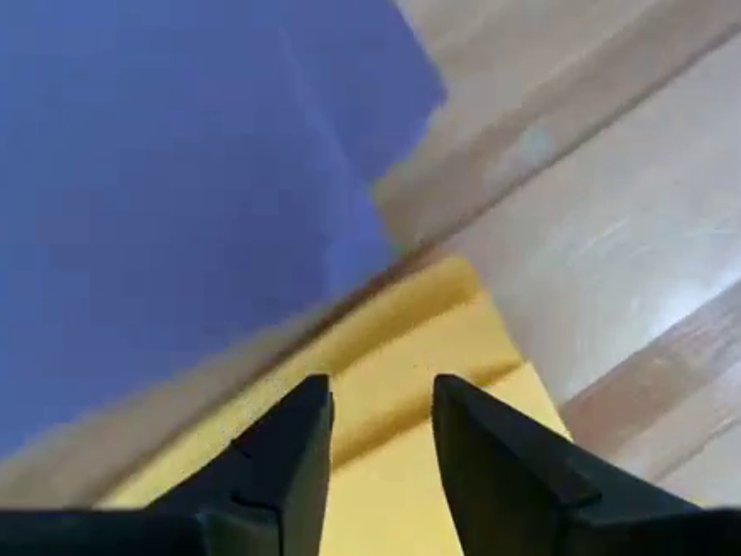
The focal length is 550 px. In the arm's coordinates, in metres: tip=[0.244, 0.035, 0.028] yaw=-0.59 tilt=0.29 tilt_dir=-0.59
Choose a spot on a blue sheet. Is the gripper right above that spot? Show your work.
Blue sheet: at (86, 168)
Where the gripper would land: (347, 353)
Offset right in the image ≈ -0.052 m
Offset up in the image ≈ 0.045 m
Image right, in the arm's axes = (cos(yaw), sin(yaw)) = (cos(-0.59), sin(-0.59)) = (0.831, -0.556)
Image up, in the arm's axes = (-sin(yaw), cos(yaw)) = (0.556, 0.831)
Move = offset right · image right + offset up · image up = -0.052 · (0.831, -0.556) + 0.045 · (0.556, 0.831) = (-0.018, 0.066) m
Target = tip + move = (0.244, 0.035) + (-0.018, 0.066) = (0.226, 0.101) m
Length of the move = √((-0.018)² + 0.066²) = 0.068 m
Lined up (within 0.02 m)? 0.068 ≥ 0.02, so no
